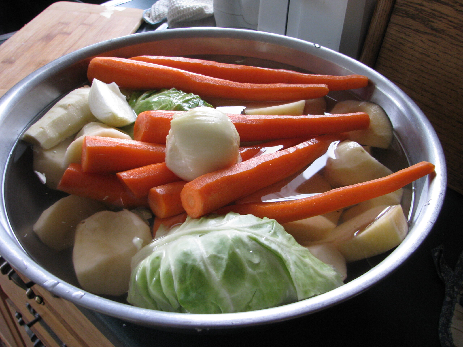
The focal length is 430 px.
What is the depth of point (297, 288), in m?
0.262
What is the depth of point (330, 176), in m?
0.364
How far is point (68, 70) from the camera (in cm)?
41.4
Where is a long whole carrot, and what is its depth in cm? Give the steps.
Location: (194, 81)
Edge pixels: (89, 70), (324, 96)
Span in the image = √((324 - 89)² + (96 - 70)²) = 236 px
True span ≈ 22.5 cm
Depth = focal length · true span / span in the image = 430 · 22.5 / 236 = 41.0 cm
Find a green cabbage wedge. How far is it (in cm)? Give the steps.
Location: (225, 268)
Edge pixels: (133, 271), (335, 269)
Span in the image = √((335 - 133)² + (271 - 269)²) = 202 px
True span ≈ 12.4 cm
Depth = focal length · true span / span in the image = 430 · 12.4 / 202 = 26.4 cm
